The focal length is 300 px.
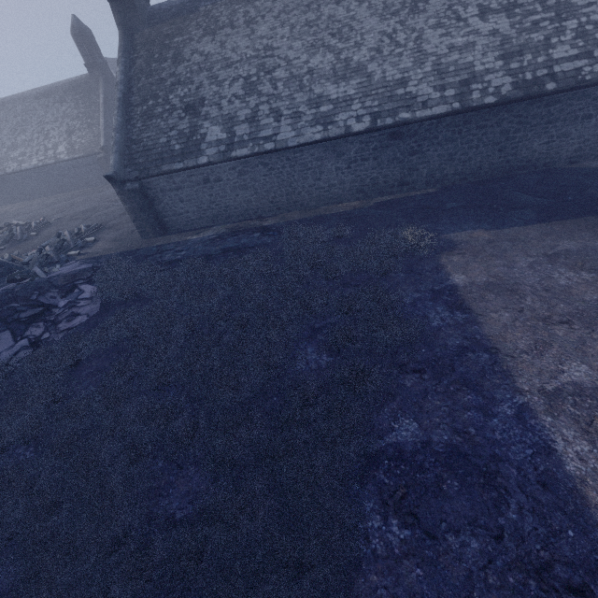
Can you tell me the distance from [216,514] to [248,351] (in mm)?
3176

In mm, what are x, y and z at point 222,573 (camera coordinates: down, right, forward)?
(3502, -972, 3818)

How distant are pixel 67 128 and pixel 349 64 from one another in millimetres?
31200

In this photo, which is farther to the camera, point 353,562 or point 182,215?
point 182,215

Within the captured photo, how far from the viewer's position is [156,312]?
8.85 m

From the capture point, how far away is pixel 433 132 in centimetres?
1193

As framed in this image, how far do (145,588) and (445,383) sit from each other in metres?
5.61

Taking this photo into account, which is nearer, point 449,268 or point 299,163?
point 449,268

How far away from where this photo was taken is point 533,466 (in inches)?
173

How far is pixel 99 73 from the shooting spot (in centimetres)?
2933

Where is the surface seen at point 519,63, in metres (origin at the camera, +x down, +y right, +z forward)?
(-8.77, 8.18, 11.11)

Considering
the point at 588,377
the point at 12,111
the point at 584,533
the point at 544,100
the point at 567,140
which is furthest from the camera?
the point at 12,111

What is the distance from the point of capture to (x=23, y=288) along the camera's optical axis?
38.2 feet

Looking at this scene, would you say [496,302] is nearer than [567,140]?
Yes

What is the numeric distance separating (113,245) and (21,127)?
2840 cm

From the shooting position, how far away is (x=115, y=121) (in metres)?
14.0

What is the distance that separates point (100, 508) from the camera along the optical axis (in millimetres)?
4723

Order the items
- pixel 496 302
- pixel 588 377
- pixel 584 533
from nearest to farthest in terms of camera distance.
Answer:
1. pixel 584 533
2. pixel 588 377
3. pixel 496 302

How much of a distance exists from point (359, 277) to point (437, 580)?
22.2 ft

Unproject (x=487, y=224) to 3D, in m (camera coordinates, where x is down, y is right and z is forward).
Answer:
(-2.47, 6.26, 9.95)

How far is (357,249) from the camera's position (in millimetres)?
9320

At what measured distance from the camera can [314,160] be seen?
12852mm

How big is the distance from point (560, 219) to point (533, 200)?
161 cm
